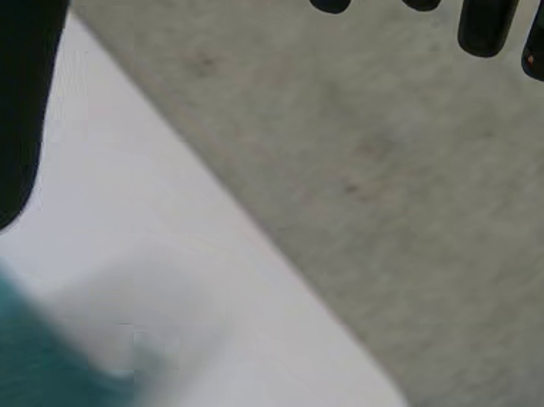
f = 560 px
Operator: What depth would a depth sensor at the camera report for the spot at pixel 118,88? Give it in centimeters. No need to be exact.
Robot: 59 cm
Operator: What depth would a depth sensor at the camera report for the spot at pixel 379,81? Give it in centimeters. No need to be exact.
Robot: 55 cm
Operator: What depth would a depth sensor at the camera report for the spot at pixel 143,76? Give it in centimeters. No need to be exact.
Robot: 62 cm
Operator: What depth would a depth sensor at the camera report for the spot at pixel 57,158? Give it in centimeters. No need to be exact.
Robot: 47 cm
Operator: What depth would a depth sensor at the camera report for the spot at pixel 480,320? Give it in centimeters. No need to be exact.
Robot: 58 cm
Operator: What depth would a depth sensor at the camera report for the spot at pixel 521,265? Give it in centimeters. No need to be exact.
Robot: 56 cm
